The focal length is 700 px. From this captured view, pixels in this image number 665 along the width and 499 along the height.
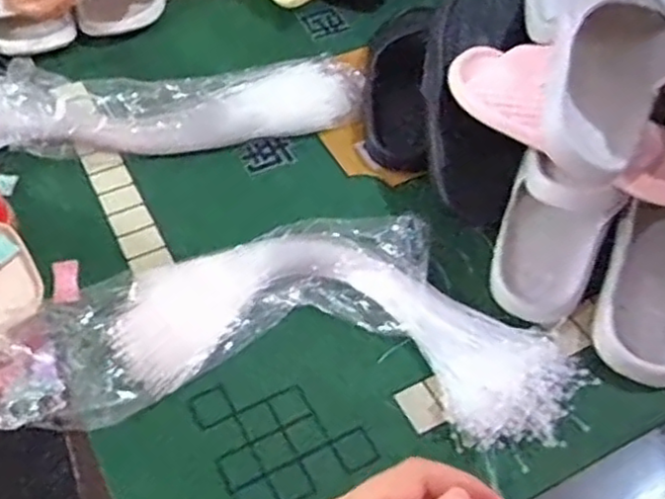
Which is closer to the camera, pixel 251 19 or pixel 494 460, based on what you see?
pixel 494 460

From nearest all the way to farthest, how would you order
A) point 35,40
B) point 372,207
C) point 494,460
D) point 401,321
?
point 494,460, point 401,321, point 372,207, point 35,40

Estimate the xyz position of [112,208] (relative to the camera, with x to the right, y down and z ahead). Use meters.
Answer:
(-0.221, -0.041, 0.699)

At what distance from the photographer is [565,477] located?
1.794ft

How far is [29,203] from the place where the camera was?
70.8 centimetres

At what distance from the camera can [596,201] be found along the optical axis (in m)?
0.599

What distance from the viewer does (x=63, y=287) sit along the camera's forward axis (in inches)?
24.74

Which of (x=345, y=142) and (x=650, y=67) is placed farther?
(x=345, y=142)

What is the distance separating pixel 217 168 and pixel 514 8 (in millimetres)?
368

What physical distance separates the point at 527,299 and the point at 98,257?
40.3 centimetres

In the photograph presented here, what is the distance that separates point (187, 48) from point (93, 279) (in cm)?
35.2

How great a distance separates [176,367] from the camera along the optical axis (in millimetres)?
582

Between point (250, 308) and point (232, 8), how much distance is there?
0.464 m

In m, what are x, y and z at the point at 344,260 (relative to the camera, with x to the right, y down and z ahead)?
(0.011, 0.010, 0.642)

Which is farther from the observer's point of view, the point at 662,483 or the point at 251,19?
the point at 251,19

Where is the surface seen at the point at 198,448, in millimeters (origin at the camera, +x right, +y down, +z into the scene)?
(-105, 155, 544)

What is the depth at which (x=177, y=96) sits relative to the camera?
0.751 m

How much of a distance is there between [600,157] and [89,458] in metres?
0.458

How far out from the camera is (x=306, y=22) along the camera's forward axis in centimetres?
90.1

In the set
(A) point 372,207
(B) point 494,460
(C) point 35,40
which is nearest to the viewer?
(B) point 494,460

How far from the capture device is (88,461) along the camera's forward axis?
53.3 centimetres

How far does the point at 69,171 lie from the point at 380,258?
1.122 feet

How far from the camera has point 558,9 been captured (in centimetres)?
67.9
